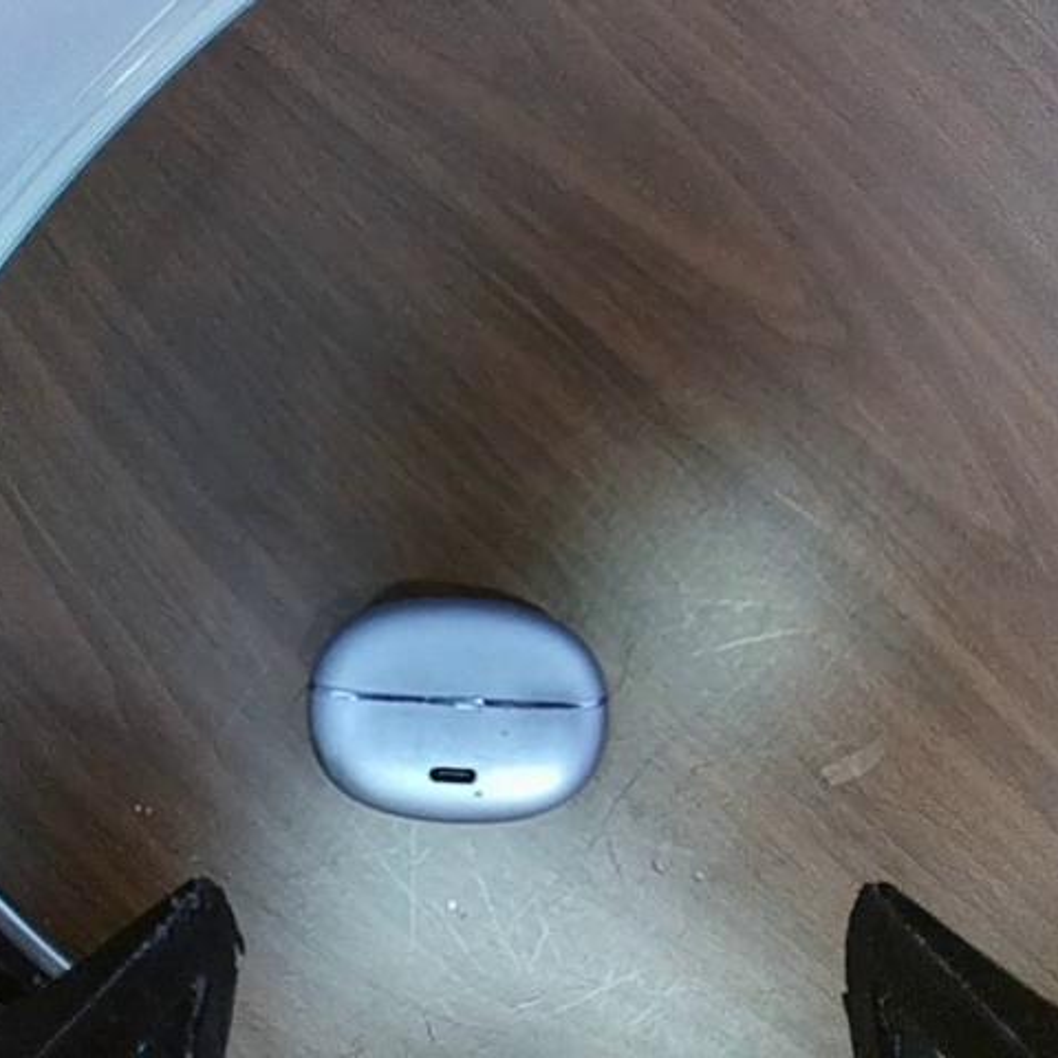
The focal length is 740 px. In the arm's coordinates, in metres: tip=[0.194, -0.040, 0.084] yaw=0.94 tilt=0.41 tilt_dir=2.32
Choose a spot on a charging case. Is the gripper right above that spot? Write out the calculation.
Charging case: at (457, 710)
Spot straight below the gripper: (518, 806)
Error right in the image ≈ -0.012 m
Error up in the image ≈ 0.020 m
Image right, in the arm's axes = (cos(yaw), sin(yaw)) = (cos(0.94), sin(0.94)) = (0.590, 0.808)
Image up, in the arm's axes = (-sin(yaw), cos(yaw)) = (-0.808, 0.590)
Move = error right × image right + error up × image up = -0.012 × (0.590, 0.808) + 0.020 × (-0.808, 0.590) = (-0.023, 0.002) m
Target = tip + move = (0.194, -0.040) + (-0.023, 0.002) = (0.171, -0.038) m
Distance to move = √((-0.023)² + 0.002²) = 0.023 m
Lined up (within 0.02 m)? 0.023 ≥ 0.02, so no
